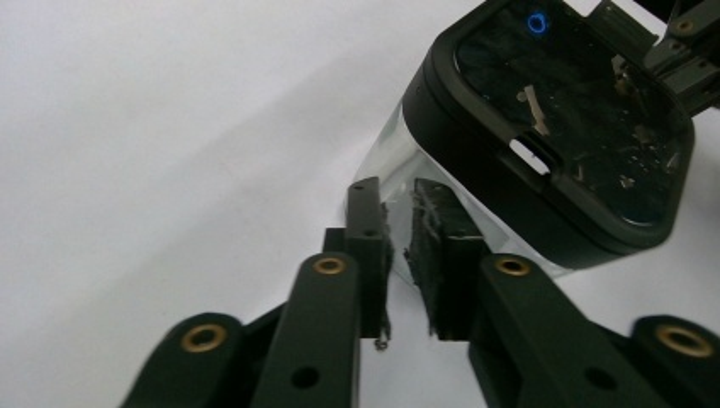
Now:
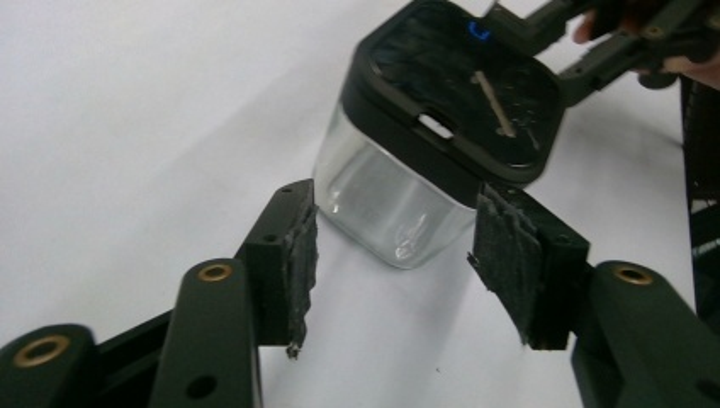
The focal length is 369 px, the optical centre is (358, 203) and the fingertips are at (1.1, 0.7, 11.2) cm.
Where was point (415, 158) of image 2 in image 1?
[493, 193]
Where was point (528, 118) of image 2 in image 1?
[651, 156]
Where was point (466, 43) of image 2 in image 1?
[570, 49]
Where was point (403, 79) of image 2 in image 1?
[493, 89]
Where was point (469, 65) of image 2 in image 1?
[574, 77]
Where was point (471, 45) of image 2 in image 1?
[577, 51]
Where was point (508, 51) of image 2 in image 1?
[621, 64]
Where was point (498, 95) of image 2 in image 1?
[612, 122]
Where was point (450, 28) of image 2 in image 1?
[552, 27]
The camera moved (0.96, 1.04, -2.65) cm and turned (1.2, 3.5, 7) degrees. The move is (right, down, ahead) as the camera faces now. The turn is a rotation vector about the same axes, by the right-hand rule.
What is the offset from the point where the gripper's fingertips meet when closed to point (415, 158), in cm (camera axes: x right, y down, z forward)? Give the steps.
Same point in image 1: (493, 193)
Lens distortion: small
Without the rotation = (493, 193) rotated by (-1.2, -3.5, -7) degrees = (466, 186)
Parallax in x = 466 − 415 = 51 px
Pixels from centre = 466 − 358 = 108 px
Depth = (focal length × move right − pixels from centre × move ahead) ÷ parallax = (369 × 0.96 − 108 × (-2.65)) ÷ 51 = (354.24 − (-286.2)) ÷ 51 = 640.44 ÷ 51 = 12.6 cm
Right of the camera = (x − centre x) × depth ÷ focal length = (415 − 358) × 12.6 ÷ 369 = 1.9 cm
Down from the camera = (y − centre y) × depth ÷ focal length = (158 − 203) × 12.6 ÷ 369 = -1.5 cm
From the fingertips = (right, down, depth) − fingertips = (1.9, -1.5, 12.6) − (1.1, 0.7, 11.2) = (0.8, -2.2, 1.4) cm
Is that point where the fingertips would close? no
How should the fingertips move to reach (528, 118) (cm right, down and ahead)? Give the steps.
Same point in image 1: (651, 156)
Lens distortion: small
Without the rotation = (651, 156) rotated by (-1.2, -3.5, -7) degrees = (608, 133)
Parallax in x = 608 − 528 = 80 px
Pixels from centre = 608 − 358 = 250 px
Depth = (focal length × move right − pixels from centre × move ahead) ÷ parallax = (369 × 0.96 − 250 × (-2.65)) ÷ 80 = (354.24 − (-662.5)) ÷ 80 = 1016.74 ÷ 80 = 12.7 cm
Right of the camera = (x − centre x) × depth ÷ focal length = (528 − 358) × 12.7 ÷ 369 = 5.9 cm
Down from the camera = (y − centre y) × depth ÷ focal length = (118 − 203) × 12.7 ÷ 369 = -2.9 cm
From the fingertips = (right, down, depth) − fingertips = (5.9, -2.9, 12.7) − (1.1, 0.7, 11.2) = (4.8, -3.6, 1.5) cm
Is that point where the fingertips would close? no
